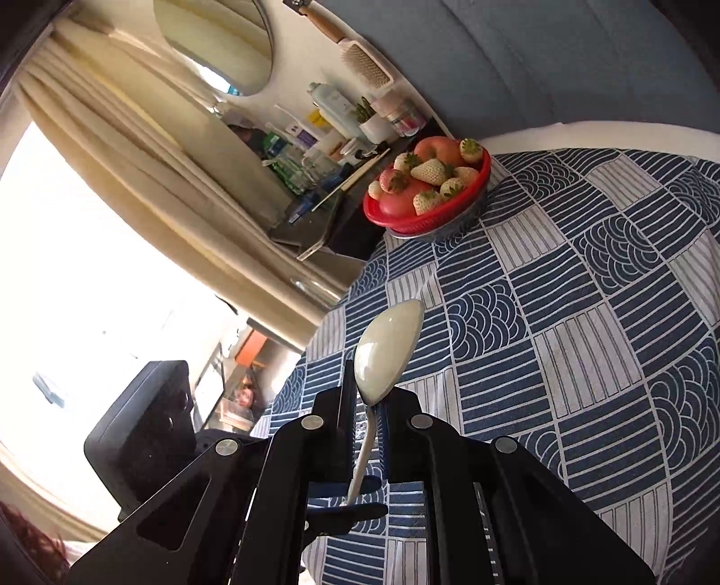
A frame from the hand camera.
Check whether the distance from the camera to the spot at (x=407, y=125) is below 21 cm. no
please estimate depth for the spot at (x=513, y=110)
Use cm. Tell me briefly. The spot at (x=513, y=110) is at a depth of 31.8 cm.
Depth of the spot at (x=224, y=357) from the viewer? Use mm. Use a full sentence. Looking through the camera, the spot at (x=224, y=357) is about 1935 mm away.
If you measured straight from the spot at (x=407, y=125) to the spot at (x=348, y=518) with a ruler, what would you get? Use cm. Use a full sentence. The vector from the spot at (x=407, y=125) to the spot at (x=348, y=518) has a length of 57.1 cm.
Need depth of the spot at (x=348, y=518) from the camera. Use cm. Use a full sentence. Measured from the camera, the spot at (x=348, y=518) is 11.9 cm away.
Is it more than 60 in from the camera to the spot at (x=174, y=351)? yes
